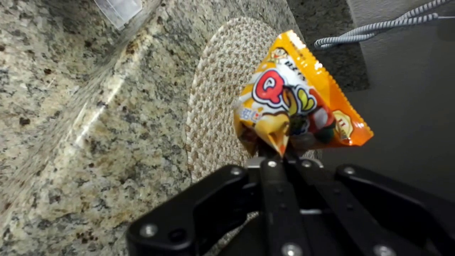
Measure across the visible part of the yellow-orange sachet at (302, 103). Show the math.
Real size ~ 6.5 cm
Endpoints: (246, 149), (334, 79)
Size in the image = sqrt((334 - 246)**2 + (149 - 79)**2) = 112 px
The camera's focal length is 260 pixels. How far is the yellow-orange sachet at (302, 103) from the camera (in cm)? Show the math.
Depth = focal length * real size / size in the image = 260 * 6.5 / 112 = 15.1 cm
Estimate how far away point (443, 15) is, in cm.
50.3
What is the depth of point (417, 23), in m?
0.52
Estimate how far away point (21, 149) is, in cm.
26.2
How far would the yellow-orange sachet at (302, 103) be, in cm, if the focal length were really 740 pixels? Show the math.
Depth = focal length * real size / size in the image = 740 * 6.5 / 112 = 42.9 cm
